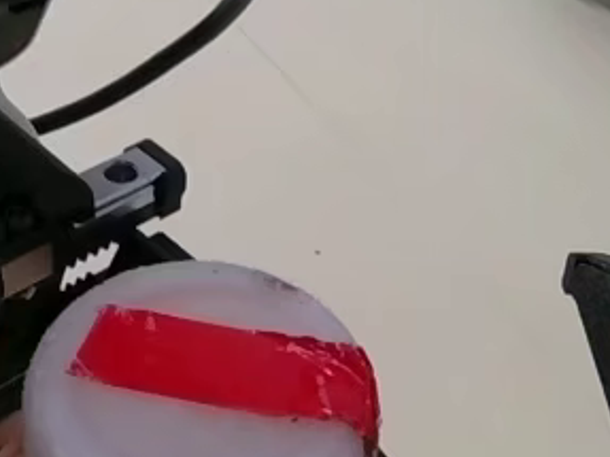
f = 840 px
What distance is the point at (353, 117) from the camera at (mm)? 479 mm
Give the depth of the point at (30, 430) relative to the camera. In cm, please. 9.5 cm
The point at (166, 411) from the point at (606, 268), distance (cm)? 5.3 cm
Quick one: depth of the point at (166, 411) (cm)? 9.5 cm
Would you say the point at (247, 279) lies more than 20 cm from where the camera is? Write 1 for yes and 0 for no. 0
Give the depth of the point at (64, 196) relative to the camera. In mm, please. 131 mm
